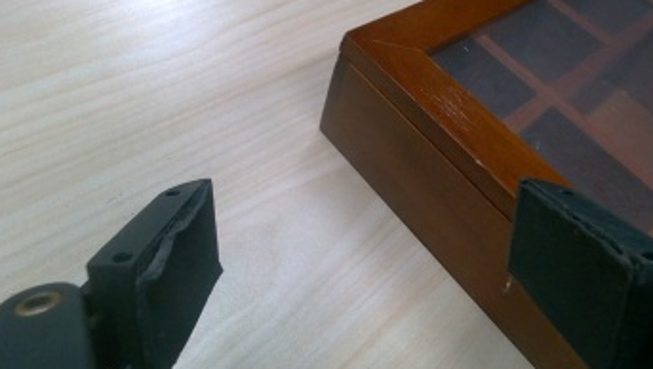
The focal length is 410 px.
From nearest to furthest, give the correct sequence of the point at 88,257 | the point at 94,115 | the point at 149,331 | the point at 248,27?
1. the point at 149,331
2. the point at 88,257
3. the point at 94,115
4. the point at 248,27

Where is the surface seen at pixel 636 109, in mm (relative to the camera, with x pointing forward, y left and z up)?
(185, -140, 34)

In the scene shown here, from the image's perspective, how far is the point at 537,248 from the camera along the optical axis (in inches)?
3.50

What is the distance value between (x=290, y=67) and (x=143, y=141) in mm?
89

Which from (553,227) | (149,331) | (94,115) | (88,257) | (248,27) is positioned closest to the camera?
(149,331)

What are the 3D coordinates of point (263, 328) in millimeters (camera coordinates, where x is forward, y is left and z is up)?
(161, 24, -56)

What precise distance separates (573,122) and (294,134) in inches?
4.94

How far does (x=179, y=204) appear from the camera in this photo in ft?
0.259

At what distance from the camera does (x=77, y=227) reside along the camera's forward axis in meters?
0.166

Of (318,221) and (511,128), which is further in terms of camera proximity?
(318,221)

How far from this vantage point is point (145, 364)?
0.064 meters

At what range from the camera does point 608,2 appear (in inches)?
8.84

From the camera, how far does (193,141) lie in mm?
196

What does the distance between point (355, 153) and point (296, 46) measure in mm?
84

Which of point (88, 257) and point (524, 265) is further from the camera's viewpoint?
point (88, 257)

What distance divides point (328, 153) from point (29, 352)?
0.165 meters

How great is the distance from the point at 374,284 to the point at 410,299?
17 mm

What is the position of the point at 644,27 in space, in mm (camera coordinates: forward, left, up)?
(220, -171, 84)

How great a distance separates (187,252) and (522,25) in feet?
0.635

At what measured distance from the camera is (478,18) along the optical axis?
0.619 feet

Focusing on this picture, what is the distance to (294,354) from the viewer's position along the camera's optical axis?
15.8 cm

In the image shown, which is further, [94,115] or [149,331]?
[94,115]

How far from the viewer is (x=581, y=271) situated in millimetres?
76
